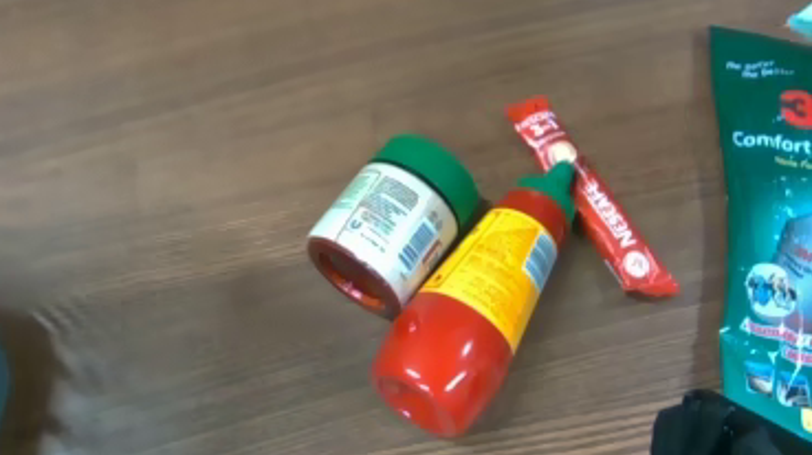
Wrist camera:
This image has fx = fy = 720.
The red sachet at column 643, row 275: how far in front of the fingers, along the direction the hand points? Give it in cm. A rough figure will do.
27

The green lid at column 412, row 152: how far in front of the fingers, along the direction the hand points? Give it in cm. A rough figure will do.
29

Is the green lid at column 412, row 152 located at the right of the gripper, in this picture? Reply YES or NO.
YES

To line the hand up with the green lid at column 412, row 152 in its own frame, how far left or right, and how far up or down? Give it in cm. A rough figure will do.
4 right / 9 down

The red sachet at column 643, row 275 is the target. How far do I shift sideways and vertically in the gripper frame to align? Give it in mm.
176 right / 156 down

